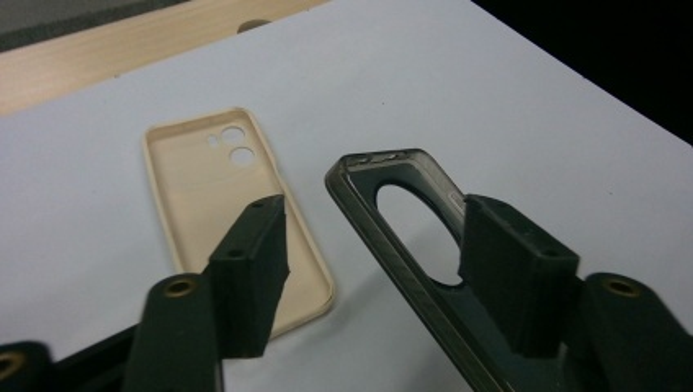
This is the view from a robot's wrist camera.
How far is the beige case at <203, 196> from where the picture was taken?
approximately 24.3 cm
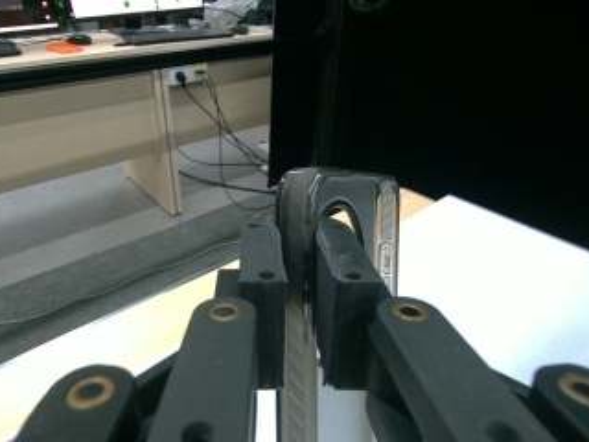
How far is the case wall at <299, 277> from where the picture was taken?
approximately 10.5 cm
